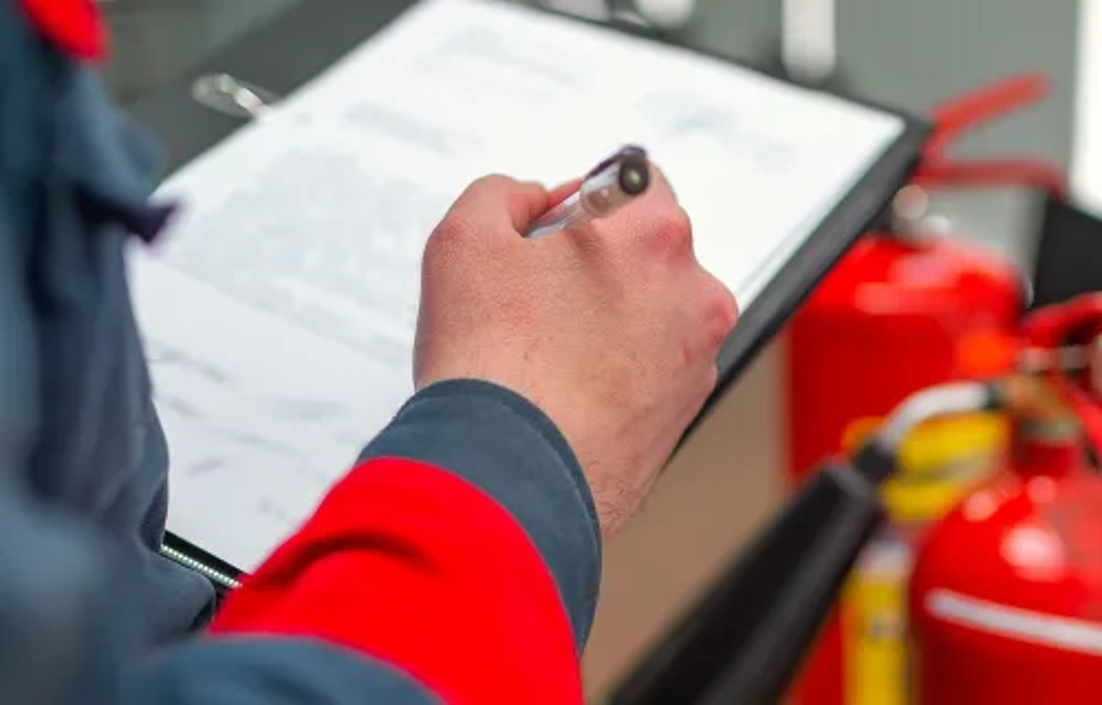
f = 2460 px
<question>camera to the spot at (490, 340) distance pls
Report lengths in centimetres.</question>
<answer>Estimated at 82.3 centimetres.</answer>
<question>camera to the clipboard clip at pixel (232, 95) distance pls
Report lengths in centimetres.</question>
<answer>Estimated at 109.9 centimetres.</answer>
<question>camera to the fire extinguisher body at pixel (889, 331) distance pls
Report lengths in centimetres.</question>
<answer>Estimated at 145.5 centimetres.</answer>
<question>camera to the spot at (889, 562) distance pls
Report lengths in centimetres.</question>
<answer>Estimated at 138.1 centimetres.</answer>
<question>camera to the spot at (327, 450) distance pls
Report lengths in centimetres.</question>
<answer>Estimated at 96.2 centimetres.</answer>
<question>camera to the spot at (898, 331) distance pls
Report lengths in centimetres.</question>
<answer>Estimated at 145.4 centimetres.</answer>
